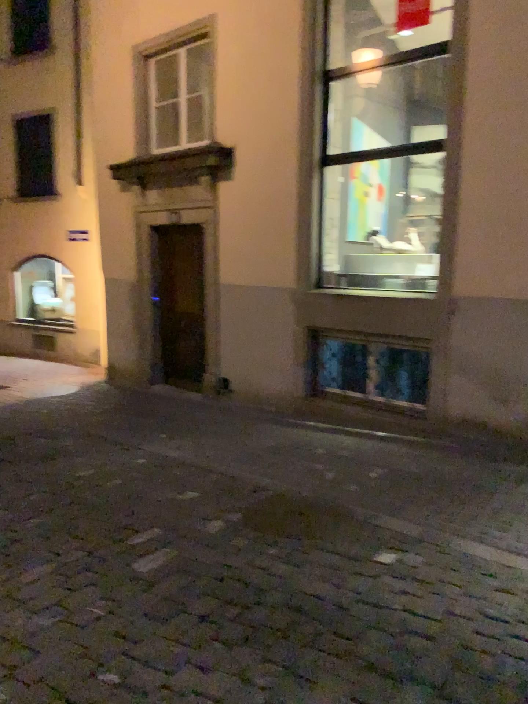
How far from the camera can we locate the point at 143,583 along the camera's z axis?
2842 millimetres

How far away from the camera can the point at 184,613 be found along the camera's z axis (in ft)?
8.42

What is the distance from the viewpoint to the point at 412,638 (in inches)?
92.2

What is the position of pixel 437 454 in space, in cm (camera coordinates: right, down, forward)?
(145, 91, 486)

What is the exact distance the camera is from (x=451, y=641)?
2.32 meters

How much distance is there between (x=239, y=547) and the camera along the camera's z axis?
326 centimetres

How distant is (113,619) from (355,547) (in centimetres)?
136

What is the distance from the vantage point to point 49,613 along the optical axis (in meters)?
2.58

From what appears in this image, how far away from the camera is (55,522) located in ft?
12.0

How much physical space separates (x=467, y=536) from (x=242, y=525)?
132 cm

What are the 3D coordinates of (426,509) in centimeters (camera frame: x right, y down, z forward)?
(105, 106, 376)

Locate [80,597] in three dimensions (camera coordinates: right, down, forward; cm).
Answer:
(-85, 118, 272)

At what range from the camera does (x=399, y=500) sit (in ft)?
12.8

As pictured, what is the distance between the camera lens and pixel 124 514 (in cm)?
376

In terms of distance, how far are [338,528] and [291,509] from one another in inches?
16.6
